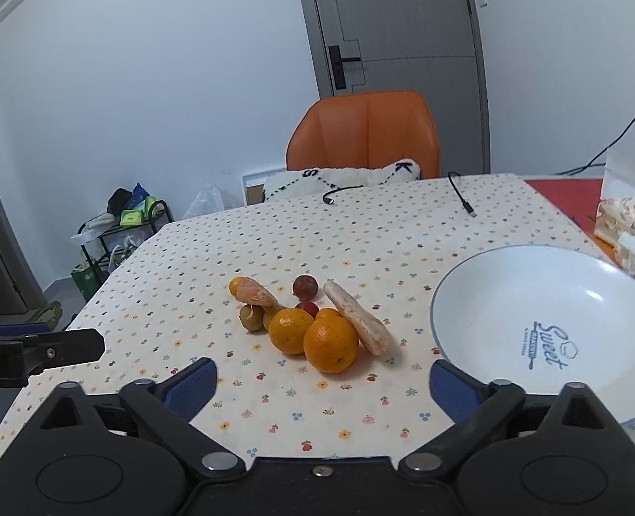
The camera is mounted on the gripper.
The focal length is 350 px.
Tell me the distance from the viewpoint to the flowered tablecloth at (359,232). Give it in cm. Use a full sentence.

The flowered tablecloth at (359,232) is at a depth of 46.5 cm.

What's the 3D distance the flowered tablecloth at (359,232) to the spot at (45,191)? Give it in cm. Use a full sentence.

As the crow flies, the flowered tablecloth at (359,232) to the spot at (45,191) is 249.2 cm.

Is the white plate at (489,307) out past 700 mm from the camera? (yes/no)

no

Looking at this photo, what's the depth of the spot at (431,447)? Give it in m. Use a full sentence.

The z-distance from the camera to the spot at (431,447) is 0.058 m.

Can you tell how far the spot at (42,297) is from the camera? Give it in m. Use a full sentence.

Relative to the camera, the spot at (42,297) sits at a depth of 2.157 m.

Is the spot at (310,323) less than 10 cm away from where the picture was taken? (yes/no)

no

